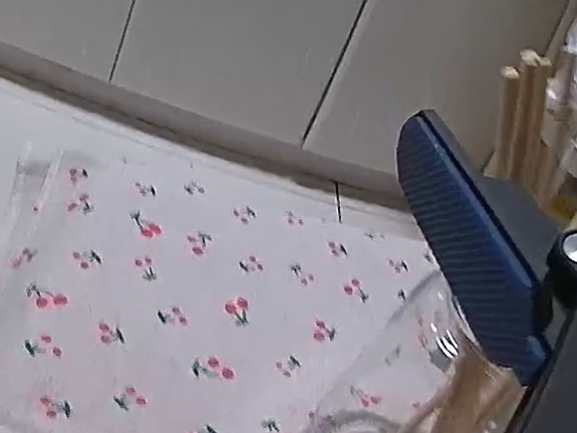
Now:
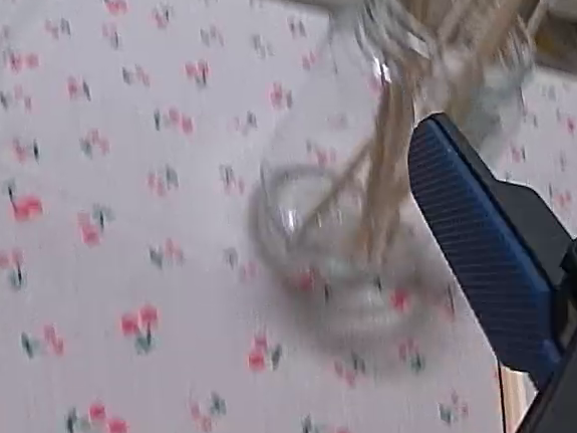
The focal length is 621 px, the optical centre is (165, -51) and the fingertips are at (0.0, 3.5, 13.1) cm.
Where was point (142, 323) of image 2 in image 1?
out of view
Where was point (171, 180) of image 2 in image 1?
out of view
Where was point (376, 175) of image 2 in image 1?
out of view
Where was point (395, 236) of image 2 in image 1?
out of view
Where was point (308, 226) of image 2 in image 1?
out of view
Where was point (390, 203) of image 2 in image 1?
out of view
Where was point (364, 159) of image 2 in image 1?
[428, 418]
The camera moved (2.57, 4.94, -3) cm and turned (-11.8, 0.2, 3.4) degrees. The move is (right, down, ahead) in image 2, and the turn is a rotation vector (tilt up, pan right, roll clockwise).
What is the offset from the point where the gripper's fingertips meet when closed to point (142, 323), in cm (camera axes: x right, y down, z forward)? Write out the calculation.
Match in image 1: out of view, so can't triangulate
Depth: about 19.0 cm
Right of the camera: about -0.8 cm
Down from the camera: about 13.2 cm
From the fingertips = (right, down, depth) - fingertips = (-0.8, 13.2, 19.0) - (0.0, 3.5, 13.1) = (-0.8, 9.7, 5.9) cm
Would the fingertips close on that exact spot? no
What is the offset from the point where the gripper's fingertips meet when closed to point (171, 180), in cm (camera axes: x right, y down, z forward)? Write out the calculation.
Match in image 1: out of view, so can't triangulate
Depth: about 25.4 cm
Right of the camera: about 0.3 cm
Down from the camera: about 9.9 cm
From the fingertips = (right, down, depth) - fingertips = (0.3, 9.9, 25.4) - (0.0, 3.5, 13.1) = (0.3, 6.4, 12.3) cm
Would the fingertips close on that exact spot? no
